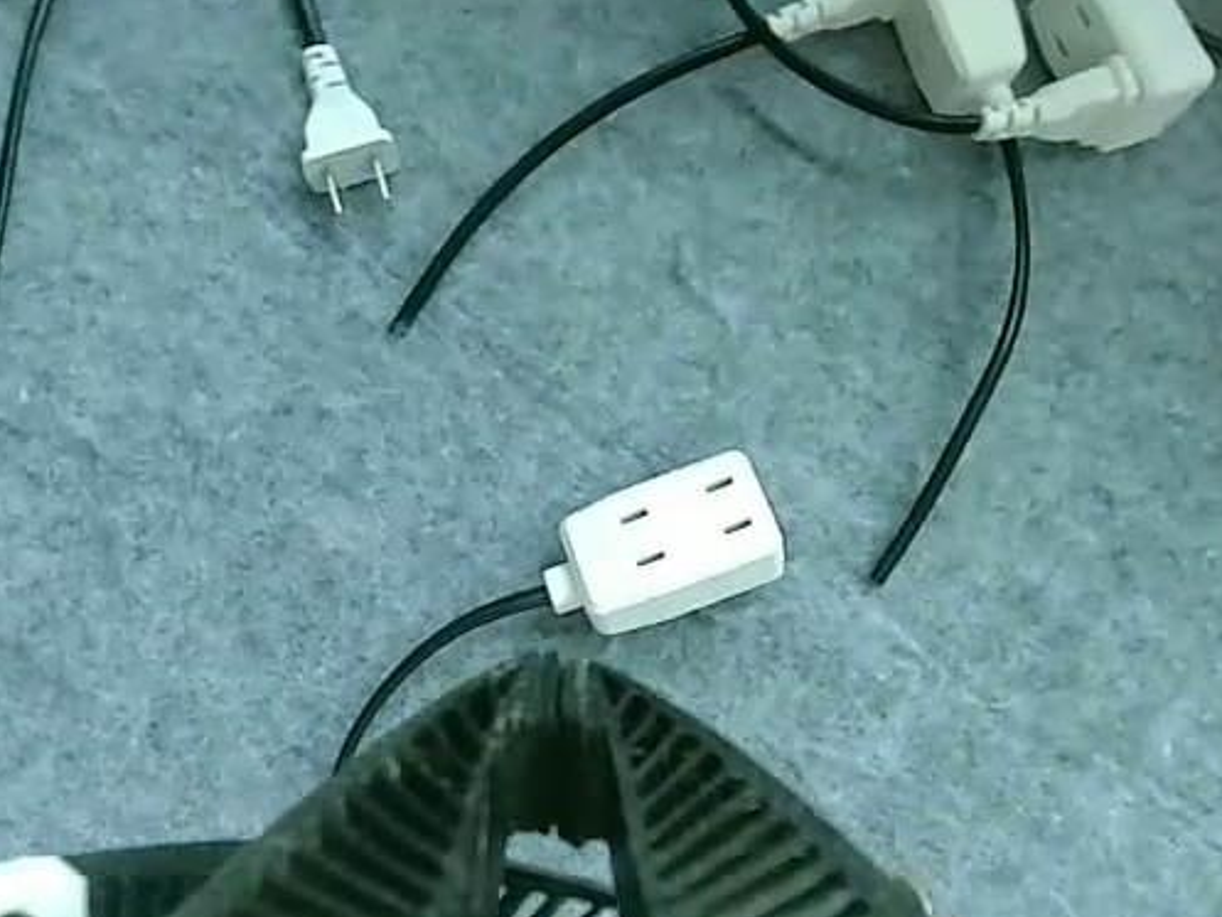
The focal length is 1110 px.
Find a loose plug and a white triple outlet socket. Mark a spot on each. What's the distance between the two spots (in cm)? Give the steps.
Loose plug: pixel (350, 151), depth ≈ 27.9 cm
White triple outlet socket: pixel (672, 542), depth ≈ 25.4 cm
Difference across the image ≈ 12.6 cm
Depth difference = 27.9 - 25.4 = 2.5 cm
Distance = √(difference across the image² + depth difference²) = √(12.6² + 2.5²) = 12.8 cm
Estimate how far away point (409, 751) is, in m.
0.101
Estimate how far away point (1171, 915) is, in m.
0.270
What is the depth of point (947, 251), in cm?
29.1
